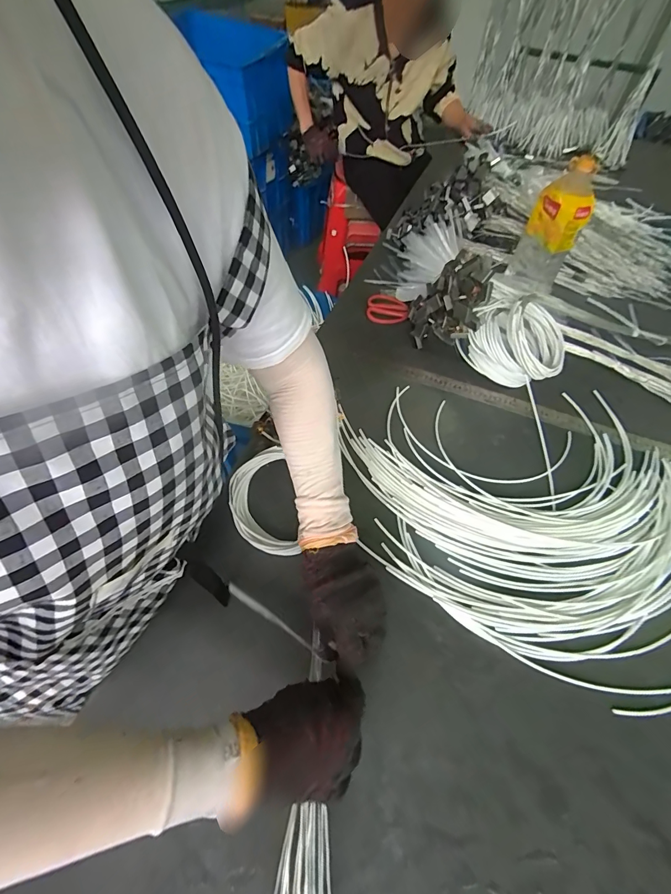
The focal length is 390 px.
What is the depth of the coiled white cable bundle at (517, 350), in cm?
77.3
